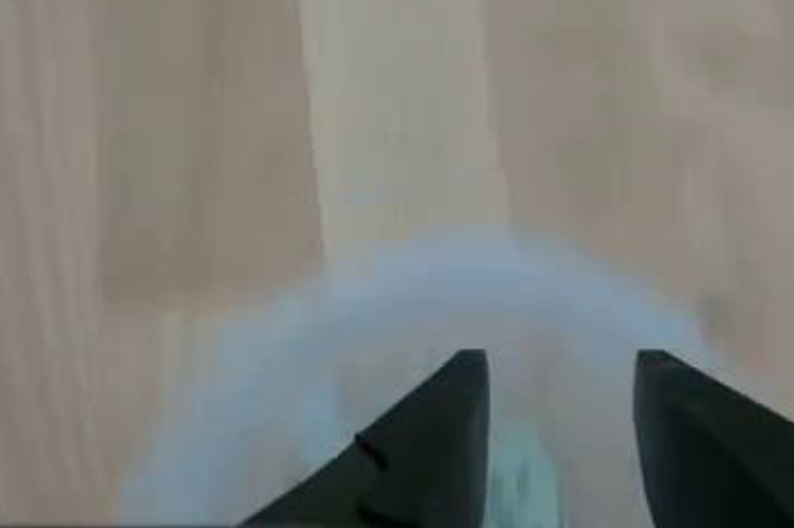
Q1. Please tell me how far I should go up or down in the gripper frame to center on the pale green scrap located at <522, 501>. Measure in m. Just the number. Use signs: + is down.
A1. +0.058

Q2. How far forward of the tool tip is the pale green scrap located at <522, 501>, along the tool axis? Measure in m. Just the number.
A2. 0.043

